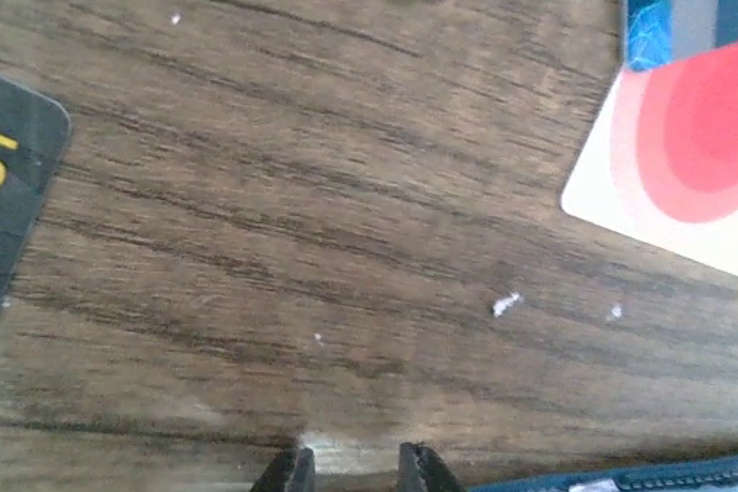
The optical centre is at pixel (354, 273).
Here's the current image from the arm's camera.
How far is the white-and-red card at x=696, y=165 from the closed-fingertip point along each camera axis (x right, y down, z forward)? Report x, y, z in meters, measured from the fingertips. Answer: (0.062, -0.054, 0.008)
